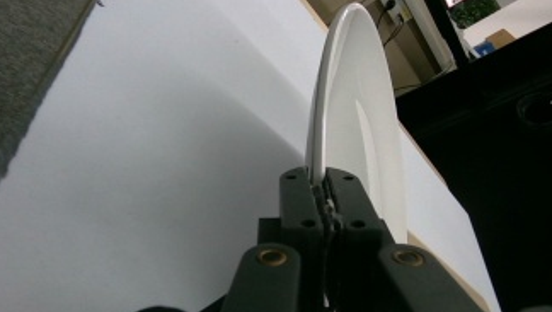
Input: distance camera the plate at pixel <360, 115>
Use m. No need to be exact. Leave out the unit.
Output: 0.24
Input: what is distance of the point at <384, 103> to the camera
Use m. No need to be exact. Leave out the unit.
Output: 0.25
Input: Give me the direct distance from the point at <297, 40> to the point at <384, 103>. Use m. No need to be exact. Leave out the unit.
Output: 0.14
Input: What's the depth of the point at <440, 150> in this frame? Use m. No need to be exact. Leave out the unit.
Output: 1.47
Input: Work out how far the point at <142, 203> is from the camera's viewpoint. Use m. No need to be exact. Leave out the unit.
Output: 0.15
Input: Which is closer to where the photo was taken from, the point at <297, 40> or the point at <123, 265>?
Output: point at <123, 265>
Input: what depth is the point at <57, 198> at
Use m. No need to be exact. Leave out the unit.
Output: 0.12
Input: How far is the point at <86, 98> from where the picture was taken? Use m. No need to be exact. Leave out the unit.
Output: 0.15
